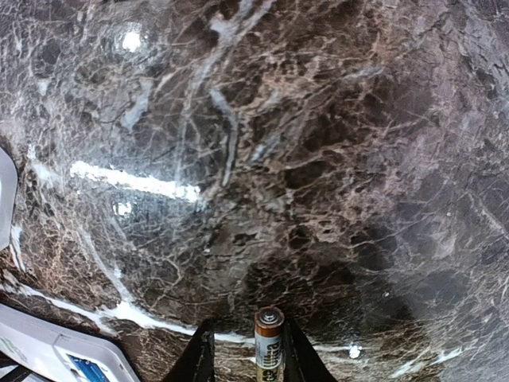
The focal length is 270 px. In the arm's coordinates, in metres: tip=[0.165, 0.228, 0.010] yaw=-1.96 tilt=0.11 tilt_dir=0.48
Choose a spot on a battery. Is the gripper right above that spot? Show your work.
Battery: at (269, 318)
Going straight down, the gripper lands at: (248, 326)
Offset right in the picture: about 0.008 m
Offset up in the picture: about 0.007 m
Picture right, in the arm's axes = (cos(yaw), sin(yaw)) = (cos(-1.96), sin(-1.96)) = (-0.379, -0.925)
Picture up, in the arm's axes = (-sin(yaw), cos(yaw)) = (0.925, -0.379)
Move = offset right * picture right + offset up * picture up = 0.008 * (-0.379, -0.925) + 0.007 * (0.925, -0.379) = (0.003, -0.010) m
Target = tip + move = (0.165, 0.228) + (0.003, -0.010) = (0.168, 0.218) m
Distance to move = sqrt(0.003^2 + (-0.010)^2) = 0.010 m
Lined up (within 0.02 m)? 0.010 < 0.02, so yes
